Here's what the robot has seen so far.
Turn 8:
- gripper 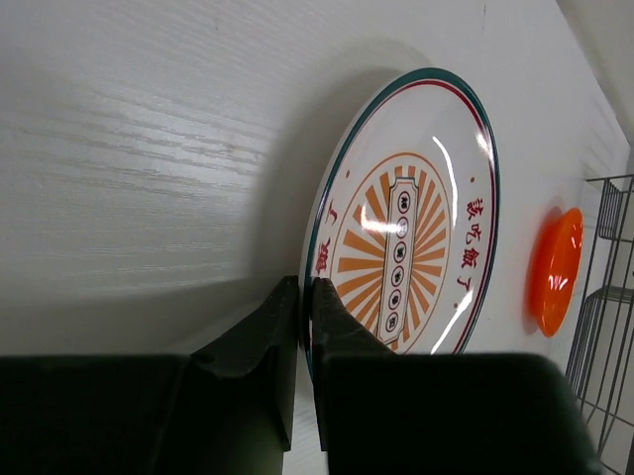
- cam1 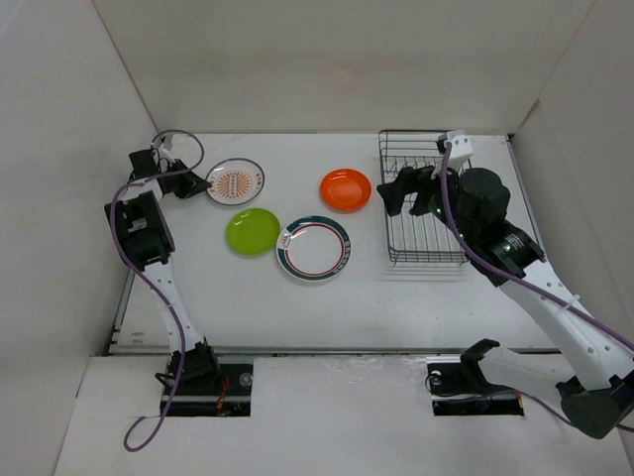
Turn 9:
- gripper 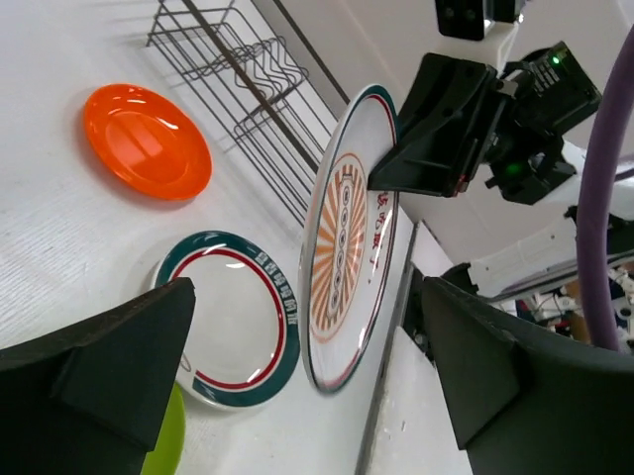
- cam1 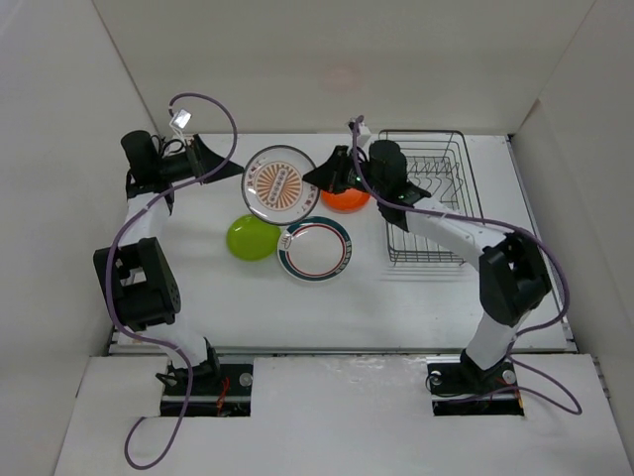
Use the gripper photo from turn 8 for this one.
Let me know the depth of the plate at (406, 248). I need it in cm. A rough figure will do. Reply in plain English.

The plate at (406, 248) sits about 20 centimeters away.

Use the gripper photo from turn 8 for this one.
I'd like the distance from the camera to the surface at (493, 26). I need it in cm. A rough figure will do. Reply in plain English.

I'd estimate 24 centimeters.

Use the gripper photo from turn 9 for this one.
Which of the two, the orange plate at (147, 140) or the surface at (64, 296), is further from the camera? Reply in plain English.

Probably the orange plate at (147, 140).

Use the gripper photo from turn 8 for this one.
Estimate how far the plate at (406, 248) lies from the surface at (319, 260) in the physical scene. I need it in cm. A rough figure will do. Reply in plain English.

roughly 7 centimeters

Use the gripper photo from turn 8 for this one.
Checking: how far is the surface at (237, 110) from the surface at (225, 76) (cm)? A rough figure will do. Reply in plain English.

Best guess: 1 centimeter.

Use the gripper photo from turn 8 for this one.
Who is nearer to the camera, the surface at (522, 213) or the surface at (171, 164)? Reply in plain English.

The surface at (171, 164) is the nearer one.

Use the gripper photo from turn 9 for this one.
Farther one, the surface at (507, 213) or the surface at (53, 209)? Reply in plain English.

It would be the surface at (507, 213).

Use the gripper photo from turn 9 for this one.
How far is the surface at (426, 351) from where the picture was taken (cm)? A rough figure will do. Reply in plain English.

75 centimeters from the camera.

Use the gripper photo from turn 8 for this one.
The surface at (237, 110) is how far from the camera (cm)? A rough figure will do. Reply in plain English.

It's 12 centimeters away.

